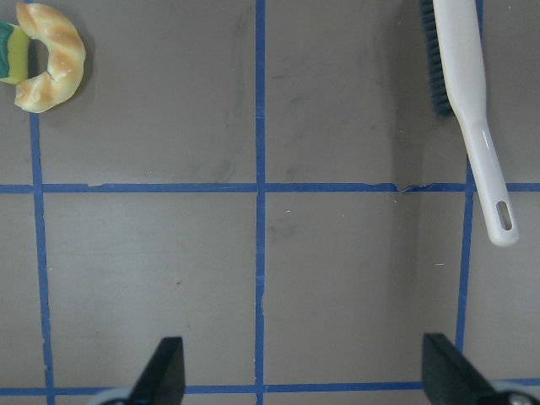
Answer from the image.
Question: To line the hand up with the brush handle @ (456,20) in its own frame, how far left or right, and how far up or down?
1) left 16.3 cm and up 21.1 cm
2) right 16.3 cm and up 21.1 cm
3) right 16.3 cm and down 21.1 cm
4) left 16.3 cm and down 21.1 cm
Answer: 2

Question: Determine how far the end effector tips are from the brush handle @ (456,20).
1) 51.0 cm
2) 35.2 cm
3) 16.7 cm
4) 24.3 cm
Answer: 2

